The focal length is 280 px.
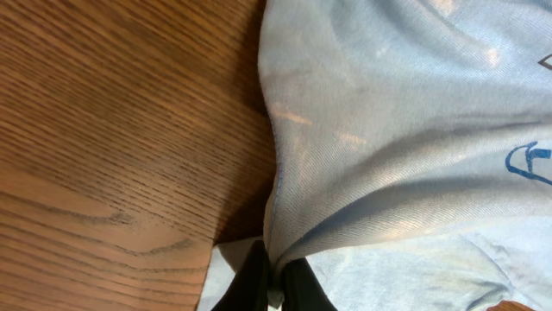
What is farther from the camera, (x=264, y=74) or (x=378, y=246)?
(x=378, y=246)

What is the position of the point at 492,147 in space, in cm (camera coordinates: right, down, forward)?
(12.4, -0.5, 16.0)

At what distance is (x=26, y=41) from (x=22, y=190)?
0.072 m

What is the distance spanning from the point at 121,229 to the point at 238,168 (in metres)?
0.073

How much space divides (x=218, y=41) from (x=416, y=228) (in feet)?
0.472

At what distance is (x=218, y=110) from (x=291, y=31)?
0.051m

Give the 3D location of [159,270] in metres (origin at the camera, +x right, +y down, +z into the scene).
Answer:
(-0.069, 0.067, 0.164)

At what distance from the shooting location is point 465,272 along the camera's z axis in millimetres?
186

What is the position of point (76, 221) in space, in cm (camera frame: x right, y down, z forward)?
(-10.7, 3.5, 14.8)

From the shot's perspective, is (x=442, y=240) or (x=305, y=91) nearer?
(x=305, y=91)

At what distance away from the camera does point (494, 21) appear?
0.141m

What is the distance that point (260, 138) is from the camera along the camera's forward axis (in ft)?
0.482

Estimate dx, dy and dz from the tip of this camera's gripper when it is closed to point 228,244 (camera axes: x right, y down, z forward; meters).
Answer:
(-0.028, 0.018, 0.069)

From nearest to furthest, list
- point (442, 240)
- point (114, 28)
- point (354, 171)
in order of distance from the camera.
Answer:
point (114, 28), point (354, 171), point (442, 240)

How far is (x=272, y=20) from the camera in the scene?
0.129 meters

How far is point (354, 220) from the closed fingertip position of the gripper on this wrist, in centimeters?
6.5

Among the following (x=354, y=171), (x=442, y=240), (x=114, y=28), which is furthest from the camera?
(x=442, y=240)

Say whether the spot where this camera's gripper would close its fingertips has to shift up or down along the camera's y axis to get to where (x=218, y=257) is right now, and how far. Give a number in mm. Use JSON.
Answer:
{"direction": "down", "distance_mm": 26}

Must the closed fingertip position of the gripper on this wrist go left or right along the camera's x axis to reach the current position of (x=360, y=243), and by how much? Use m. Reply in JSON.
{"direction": "right", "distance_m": 0.046}

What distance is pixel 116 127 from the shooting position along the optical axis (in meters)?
0.136

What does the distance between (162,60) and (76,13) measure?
0.039 metres

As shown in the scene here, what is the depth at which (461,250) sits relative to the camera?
17.8cm

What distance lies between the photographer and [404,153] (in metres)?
0.154

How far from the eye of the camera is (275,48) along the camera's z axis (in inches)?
5.23

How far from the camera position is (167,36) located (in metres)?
0.126

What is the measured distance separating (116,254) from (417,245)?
17.7cm
